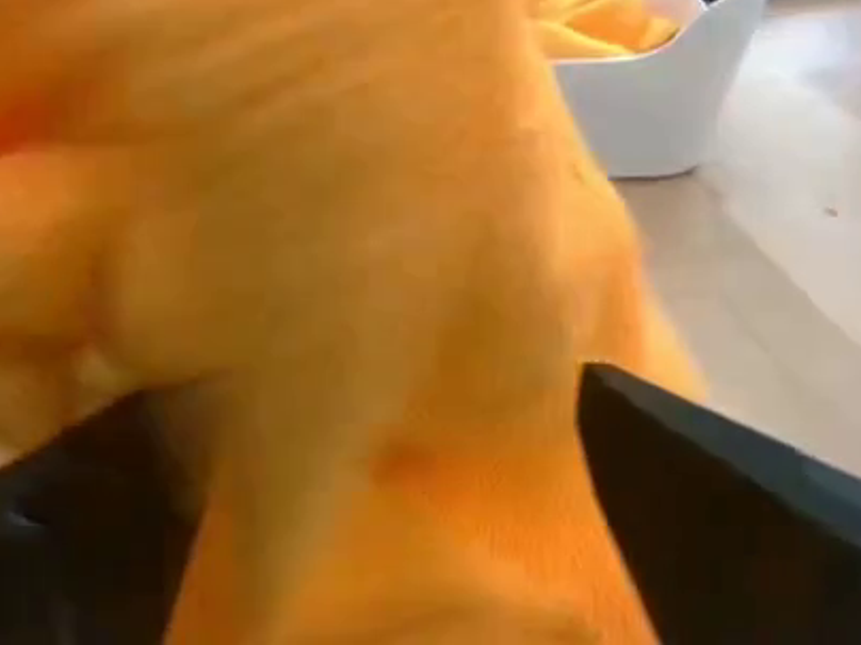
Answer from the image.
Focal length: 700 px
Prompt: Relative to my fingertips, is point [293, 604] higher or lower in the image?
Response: Lower

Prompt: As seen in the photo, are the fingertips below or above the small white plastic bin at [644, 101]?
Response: Below

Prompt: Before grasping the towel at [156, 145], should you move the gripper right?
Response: No

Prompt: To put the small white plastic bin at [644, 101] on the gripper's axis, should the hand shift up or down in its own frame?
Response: Up

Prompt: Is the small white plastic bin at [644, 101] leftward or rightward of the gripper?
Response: Right

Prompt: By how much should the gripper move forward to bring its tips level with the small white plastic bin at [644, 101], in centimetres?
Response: 18.2 cm

